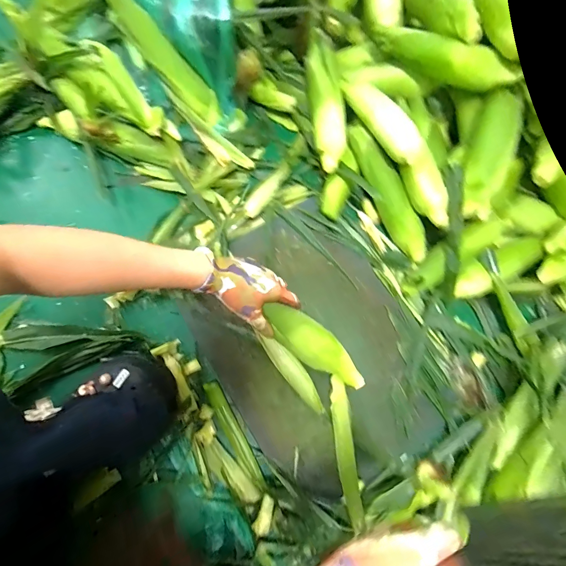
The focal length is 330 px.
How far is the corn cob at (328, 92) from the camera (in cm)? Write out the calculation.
Edge pixels: (315, 29), (335, 170)
True size ≈ 24.7 cm
Size in pixels = √((335 − 315)² + (170 − 29)²) = 142 px
Depth = focal length × true size / size in pixels = 330 × 24.7 / 142 = 57.4 cm
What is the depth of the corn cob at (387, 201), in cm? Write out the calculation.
Edge pixels: (353, 125), (421, 261)
True size ≈ 25.3 cm
Size in pixels = √((421 − 353)² + (261 − 125)²) = 152 px
Depth = focal length × true size / size in pixels = 330 × 25.3 / 152 = 54.9 cm
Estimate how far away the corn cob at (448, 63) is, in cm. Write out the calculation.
Edge pixels: (377, 41), (523, 78)
True size ≈ 22.7 cm
Size in pixels = √((523 − 377)² + (78 − 41)²) = 151 px
Depth = focal length × true size / size in pixels = 330 × 22.7 / 151 = 49.6 cm
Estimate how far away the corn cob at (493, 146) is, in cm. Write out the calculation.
Edge pixels: (506, 89), (475, 216)
True size ≈ 19.4 cm
Size in pixels = √((506 − 475)² + (216 − 89)²) = 131 px
Depth = focal length × true size / size in pixels = 330 × 19.4 / 131 = 48.9 cm
